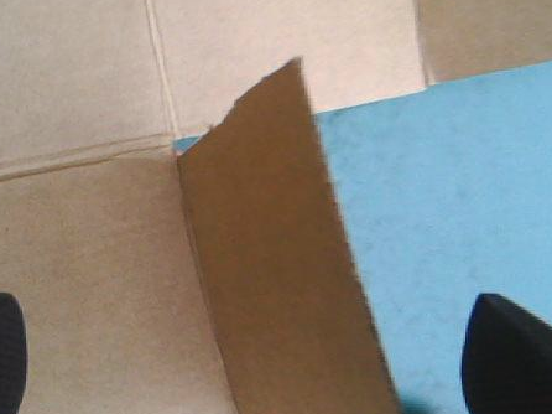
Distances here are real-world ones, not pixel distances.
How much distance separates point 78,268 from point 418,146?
0.139m

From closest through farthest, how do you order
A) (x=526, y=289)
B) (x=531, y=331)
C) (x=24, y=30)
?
(x=531, y=331) < (x=24, y=30) < (x=526, y=289)

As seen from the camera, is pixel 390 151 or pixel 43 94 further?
pixel 390 151

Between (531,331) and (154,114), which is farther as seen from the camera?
(154,114)

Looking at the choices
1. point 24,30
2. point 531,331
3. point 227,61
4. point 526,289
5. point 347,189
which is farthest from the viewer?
point 526,289

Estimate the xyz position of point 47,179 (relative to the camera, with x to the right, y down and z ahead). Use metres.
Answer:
(-0.072, -0.009, 0.189)

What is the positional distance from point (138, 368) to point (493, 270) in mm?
153

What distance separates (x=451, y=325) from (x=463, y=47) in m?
0.112

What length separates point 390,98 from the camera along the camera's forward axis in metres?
0.240

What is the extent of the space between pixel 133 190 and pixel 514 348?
0.429 ft

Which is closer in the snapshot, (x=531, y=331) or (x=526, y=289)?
(x=531, y=331)

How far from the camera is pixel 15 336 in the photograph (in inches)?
4.53

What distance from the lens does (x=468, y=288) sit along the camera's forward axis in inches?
10.30

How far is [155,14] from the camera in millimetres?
196

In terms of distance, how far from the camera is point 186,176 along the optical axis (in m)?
0.202

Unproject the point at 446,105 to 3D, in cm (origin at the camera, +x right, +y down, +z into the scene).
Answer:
(6.9, -4.1, 25.2)

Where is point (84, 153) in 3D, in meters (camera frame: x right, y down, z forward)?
(-0.061, -0.017, 0.192)

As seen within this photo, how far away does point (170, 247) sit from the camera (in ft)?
0.677

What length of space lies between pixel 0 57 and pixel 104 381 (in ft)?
0.353

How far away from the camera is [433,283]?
0.832 ft

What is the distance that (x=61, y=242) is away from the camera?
0.192 meters

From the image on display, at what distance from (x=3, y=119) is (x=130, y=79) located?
1.62 inches

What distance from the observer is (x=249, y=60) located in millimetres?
212
